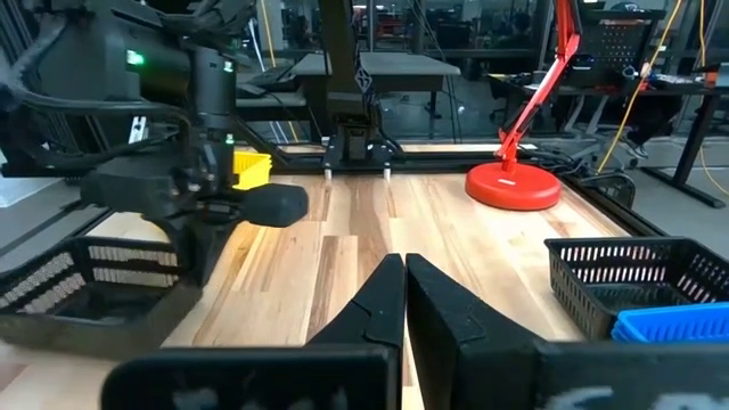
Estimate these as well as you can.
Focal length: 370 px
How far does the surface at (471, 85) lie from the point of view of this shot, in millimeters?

About 3494 millimeters.

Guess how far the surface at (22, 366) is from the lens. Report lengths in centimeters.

I'd say 30 centimeters.

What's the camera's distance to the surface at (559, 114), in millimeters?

Roughly 3168 millimeters from the viewpoint.

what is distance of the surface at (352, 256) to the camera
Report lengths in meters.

That's 0.44 meters.

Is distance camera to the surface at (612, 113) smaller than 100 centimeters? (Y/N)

N

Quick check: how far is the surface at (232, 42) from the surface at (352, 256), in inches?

Estimated: 10 inches.

